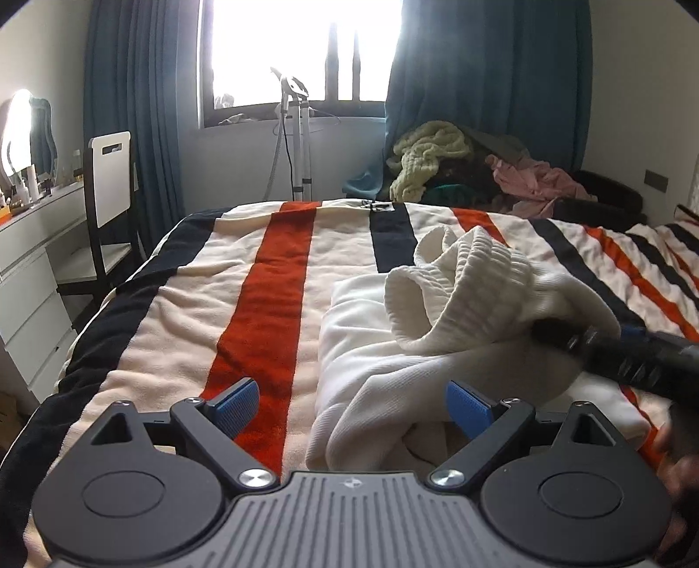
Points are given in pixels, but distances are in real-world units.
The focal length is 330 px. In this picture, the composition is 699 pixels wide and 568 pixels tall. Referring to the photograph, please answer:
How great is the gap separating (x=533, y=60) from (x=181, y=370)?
2.27 m

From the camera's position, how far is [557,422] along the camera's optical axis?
0.258ft

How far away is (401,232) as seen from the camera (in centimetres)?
67.8

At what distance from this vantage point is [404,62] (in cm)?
142.2

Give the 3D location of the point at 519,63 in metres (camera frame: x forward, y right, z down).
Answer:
(1.448, 1.006, -1.352)

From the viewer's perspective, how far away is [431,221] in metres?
0.72

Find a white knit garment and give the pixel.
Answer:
(421, 332)

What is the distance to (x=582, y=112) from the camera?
156.4 cm

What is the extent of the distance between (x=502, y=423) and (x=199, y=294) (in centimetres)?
41.3

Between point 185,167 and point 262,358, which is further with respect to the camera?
point 185,167

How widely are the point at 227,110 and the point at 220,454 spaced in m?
2.01

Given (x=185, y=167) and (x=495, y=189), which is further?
(x=185, y=167)

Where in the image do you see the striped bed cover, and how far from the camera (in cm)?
(271, 284), 45.9 cm

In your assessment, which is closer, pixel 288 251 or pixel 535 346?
pixel 535 346

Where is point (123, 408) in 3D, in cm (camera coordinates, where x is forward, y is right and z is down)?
(7.9, -7.1, 3.7)

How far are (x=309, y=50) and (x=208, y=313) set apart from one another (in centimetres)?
184.8

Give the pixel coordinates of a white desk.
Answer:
(30, 244)

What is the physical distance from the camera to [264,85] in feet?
5.40

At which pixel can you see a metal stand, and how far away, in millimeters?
(298,143), 1600 millimeters

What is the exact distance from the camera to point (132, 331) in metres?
0.33

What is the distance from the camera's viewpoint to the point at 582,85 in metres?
1.47
